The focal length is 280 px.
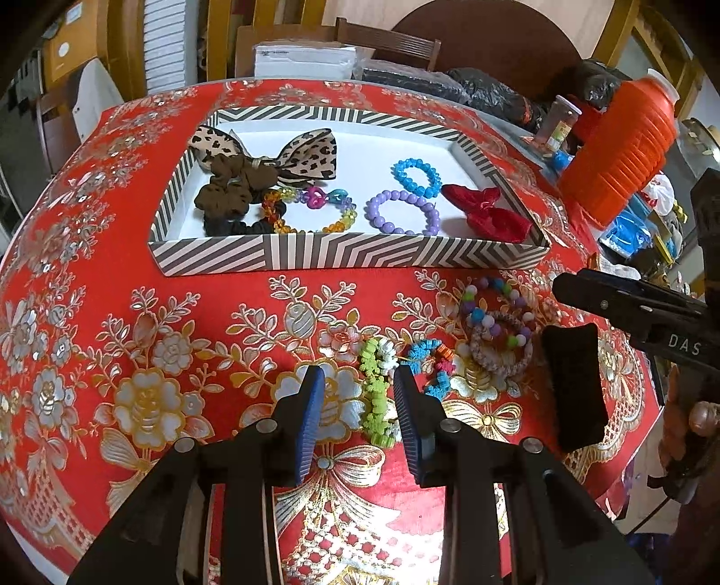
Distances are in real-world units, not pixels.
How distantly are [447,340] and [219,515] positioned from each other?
180 millimetres

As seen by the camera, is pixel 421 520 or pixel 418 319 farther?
pixel 418 319

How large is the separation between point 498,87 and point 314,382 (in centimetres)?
104.9

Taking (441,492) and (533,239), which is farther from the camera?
(533,239)

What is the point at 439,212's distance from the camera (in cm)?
25.4

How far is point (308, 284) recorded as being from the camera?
18.4cm

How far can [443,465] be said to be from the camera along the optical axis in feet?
0.203

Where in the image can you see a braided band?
[500, 347]

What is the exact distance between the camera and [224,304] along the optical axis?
0.536 ft

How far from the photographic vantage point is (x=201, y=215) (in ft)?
0.637

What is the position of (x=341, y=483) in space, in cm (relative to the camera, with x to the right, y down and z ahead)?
(-1.0, 9.6, 12.4)

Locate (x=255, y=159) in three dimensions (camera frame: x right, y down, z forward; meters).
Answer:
(-0.094, -0.128, 0.212)

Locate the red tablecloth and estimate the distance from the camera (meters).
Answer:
(135, 315), 0.143 meters

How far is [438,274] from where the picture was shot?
0.701 ft

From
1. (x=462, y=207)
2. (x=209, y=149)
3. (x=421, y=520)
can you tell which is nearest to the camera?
(x=421, y=520)

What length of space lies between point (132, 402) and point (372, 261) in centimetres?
18.6

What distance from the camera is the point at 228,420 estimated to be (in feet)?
0.423

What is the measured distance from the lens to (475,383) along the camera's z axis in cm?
17.1

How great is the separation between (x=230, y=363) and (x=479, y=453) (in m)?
0.137
